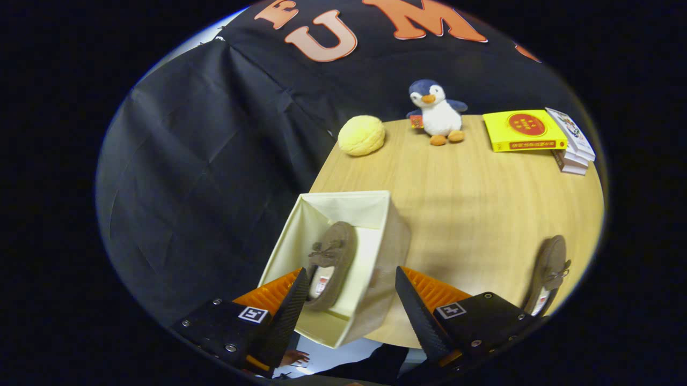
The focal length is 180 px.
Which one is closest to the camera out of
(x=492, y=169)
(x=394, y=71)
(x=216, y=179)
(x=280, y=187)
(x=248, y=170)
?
(x=492, y=169)

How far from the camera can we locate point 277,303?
8.4 centimetres

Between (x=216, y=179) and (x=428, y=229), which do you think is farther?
(x=216, y=179)

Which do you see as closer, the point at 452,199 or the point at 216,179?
the point at 452,199

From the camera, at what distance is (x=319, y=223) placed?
339mm

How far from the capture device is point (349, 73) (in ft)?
1.85

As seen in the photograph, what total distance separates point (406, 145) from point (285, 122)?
0.65 metres

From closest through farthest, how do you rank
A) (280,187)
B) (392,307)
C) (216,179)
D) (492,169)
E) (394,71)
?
(392,307) < (492,169) < (394,71) < (216,179) < (280,187)

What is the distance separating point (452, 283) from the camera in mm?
250

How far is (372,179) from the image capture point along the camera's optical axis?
0.49 m

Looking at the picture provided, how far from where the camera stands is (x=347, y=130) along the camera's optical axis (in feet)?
1.67

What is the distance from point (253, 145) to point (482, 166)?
3.048 ft

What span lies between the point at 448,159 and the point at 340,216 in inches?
13.06

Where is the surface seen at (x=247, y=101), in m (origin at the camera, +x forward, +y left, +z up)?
(0.659, 0.529, 0.586)

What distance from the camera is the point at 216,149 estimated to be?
1.975 ft

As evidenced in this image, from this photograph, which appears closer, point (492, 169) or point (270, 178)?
point (492, 169)

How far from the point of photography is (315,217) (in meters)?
0.33

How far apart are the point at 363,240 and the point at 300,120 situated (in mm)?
813

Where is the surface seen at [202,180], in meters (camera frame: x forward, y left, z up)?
(0.571, 0.643, 0.099)

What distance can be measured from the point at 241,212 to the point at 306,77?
0.83 metres

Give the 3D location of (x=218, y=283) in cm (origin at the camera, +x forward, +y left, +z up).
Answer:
(59.1, 64.3, -47.2)

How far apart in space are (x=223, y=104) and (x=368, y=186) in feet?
2.72

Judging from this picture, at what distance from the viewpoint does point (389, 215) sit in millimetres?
217
